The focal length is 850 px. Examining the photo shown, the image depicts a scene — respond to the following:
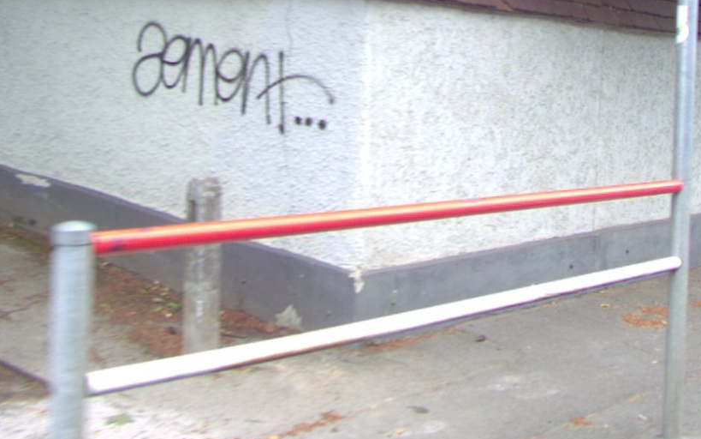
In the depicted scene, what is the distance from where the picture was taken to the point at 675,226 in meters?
6.56

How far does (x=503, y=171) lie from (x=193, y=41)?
201cm

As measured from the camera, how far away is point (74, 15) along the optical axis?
5705 millimetres

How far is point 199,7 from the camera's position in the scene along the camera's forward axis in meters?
4.95

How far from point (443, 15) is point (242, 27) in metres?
1.14

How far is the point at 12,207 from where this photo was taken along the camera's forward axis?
20.7ft

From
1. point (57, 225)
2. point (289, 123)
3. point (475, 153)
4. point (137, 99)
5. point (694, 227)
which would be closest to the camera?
point (289, 123)

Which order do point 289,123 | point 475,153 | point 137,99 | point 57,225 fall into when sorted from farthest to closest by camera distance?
point 57,225
point 137,99
point 475,153
point 289,123

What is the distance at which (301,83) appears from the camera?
4.56 m

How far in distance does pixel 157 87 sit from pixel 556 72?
2.54 m

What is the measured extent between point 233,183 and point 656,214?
131 inches

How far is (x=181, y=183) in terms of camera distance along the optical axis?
206 inches

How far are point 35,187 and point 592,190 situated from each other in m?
3.92

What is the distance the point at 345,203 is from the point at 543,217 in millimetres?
1605

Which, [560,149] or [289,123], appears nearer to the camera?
[289,123]

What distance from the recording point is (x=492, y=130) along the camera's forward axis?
5042 mm

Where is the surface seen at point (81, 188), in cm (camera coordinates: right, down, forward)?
(-182, -21, 576)

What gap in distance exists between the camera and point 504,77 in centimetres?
505

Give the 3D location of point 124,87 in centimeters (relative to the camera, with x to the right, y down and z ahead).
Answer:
(-147, -82, 545)

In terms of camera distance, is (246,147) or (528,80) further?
(528,80)

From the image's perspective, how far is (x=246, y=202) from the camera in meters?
4.91

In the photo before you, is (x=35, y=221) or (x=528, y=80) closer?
(x=528, y=80)

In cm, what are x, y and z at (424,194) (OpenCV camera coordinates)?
(41, -14, 473)
